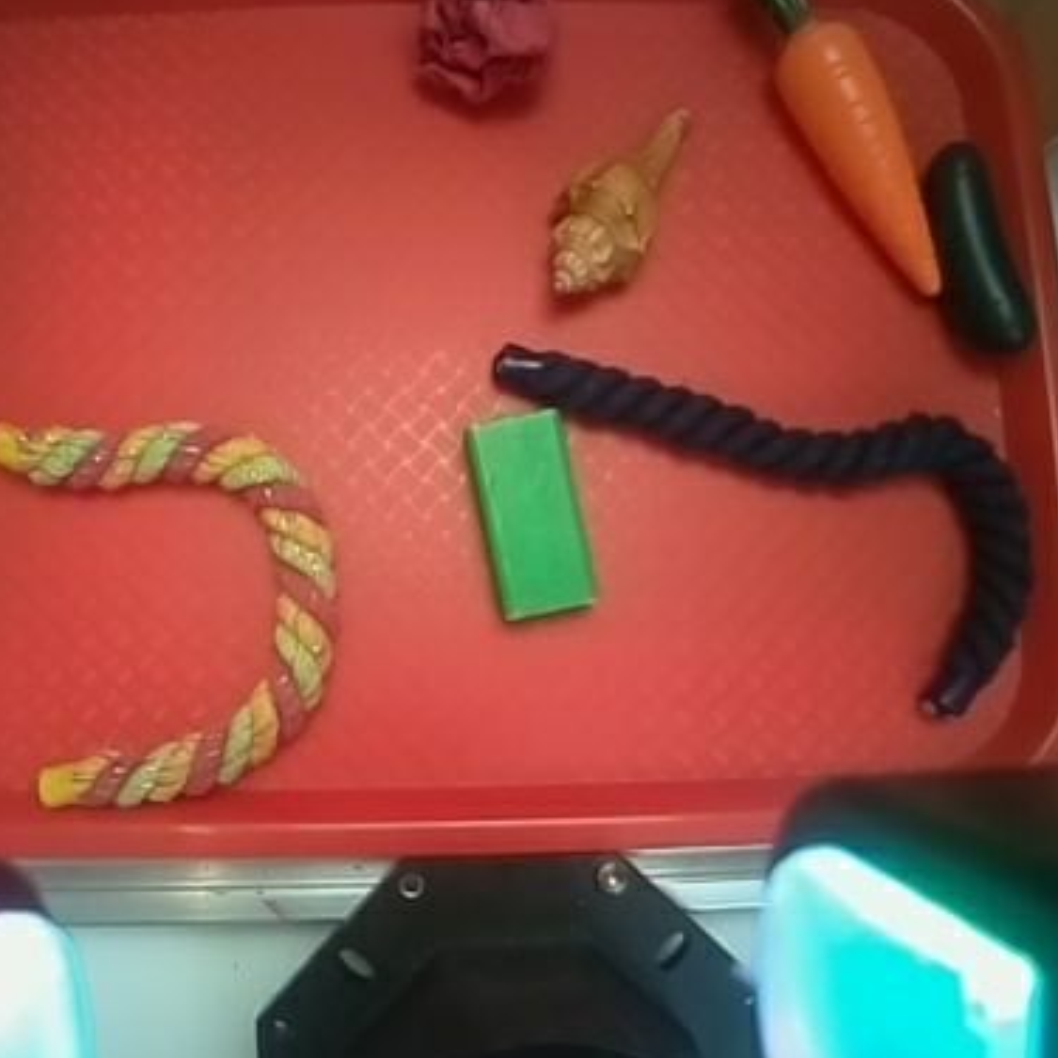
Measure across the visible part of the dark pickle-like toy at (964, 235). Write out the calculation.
Real size ~ 6.8 cm
Edge pixels: (936, 152), (1004, 352)
Size in pixels = sqrt((1004 - 936)**2 + (352 - 152)**2) = 211 px
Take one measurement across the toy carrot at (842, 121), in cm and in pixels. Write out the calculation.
Real size ~ 2.7 cm
Edge pixels: (808, 139), (889, 99)
Size in pixels = sqrt((889 - 808)**2 + (139 - 99)**2) = 90 px
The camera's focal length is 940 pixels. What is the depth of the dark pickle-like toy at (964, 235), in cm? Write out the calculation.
Distance = focal length * real size / size in pixels = 940 * 6.8 / 211 = 30.3 cm
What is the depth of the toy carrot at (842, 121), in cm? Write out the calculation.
Distance = focal length * real size / size in pixels = 940 * 2.7 / 90 = 28.2 cm
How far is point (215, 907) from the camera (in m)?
0.29
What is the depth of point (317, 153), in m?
0.30
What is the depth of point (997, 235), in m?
0.28
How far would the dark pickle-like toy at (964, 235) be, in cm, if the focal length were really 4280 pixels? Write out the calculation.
Distance = focal length * real size / size in pixels = 4280 * 6.8 / 211 = 137.9 cm
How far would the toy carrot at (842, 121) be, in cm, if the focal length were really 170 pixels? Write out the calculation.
Distance = focal length * real size / size in pixels = 170 * 2.7 / 90 = 5.1 cm
